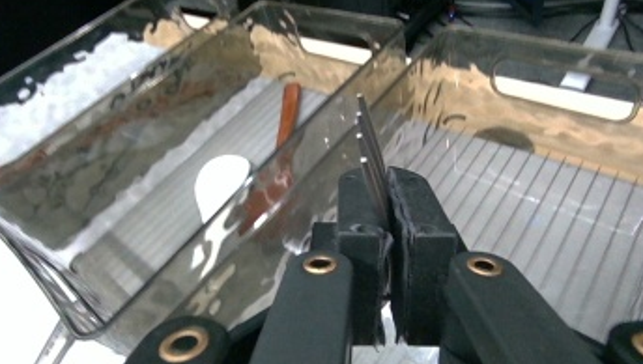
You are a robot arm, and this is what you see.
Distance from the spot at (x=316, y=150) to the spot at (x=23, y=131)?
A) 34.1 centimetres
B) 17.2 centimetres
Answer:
A
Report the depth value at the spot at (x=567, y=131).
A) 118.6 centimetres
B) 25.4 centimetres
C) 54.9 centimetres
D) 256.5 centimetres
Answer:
B
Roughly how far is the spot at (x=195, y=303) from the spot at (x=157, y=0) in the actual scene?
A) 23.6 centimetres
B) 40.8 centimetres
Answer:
B
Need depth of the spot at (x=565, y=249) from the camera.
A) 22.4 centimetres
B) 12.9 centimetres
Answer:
A
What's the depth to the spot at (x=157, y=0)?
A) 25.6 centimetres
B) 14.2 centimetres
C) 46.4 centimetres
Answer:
C
